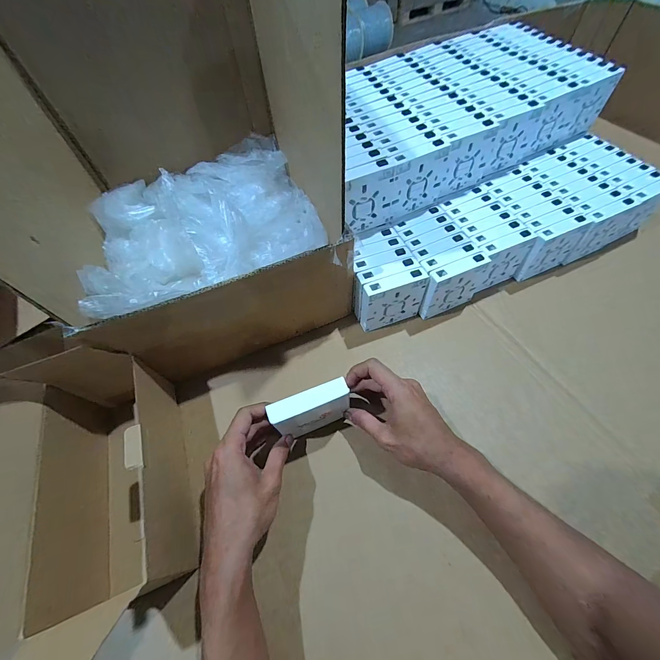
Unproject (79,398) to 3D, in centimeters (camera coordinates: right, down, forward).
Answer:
(-29.0, 7.9, 35.8)

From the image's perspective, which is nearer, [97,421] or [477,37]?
[97,421]

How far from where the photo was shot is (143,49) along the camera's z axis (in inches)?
15.10

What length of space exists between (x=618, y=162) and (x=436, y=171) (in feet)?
1.072

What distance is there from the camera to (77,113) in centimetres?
38.7

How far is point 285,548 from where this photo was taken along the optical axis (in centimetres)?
32.0

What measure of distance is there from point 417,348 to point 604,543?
0.899 ft

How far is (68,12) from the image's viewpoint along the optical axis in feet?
1.105

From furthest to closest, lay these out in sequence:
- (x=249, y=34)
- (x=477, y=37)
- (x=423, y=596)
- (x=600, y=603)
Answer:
1. (x=477, y=37)
2. (x=249, y=34)
3. (x=423, y=596)
4. (x=600, y=603)

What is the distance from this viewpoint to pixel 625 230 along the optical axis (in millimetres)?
500

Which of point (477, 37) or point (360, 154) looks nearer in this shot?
point (360, 154)

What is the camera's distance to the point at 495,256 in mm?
417

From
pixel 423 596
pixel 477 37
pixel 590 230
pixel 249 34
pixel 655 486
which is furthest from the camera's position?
pixel 477 37

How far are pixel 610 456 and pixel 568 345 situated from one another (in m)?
0.145

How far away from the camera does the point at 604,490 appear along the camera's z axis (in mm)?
336

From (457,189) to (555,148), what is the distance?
0.218 meters

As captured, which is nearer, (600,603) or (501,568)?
(600,603)

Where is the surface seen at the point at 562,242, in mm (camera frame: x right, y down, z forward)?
(337, -126, 447)

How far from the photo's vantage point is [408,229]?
0.445 meters

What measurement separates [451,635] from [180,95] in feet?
2.282

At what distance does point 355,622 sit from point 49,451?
13.21 inches

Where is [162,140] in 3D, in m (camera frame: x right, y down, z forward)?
(-0.244, -0.276, 0.450)

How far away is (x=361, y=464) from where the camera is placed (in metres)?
0.360
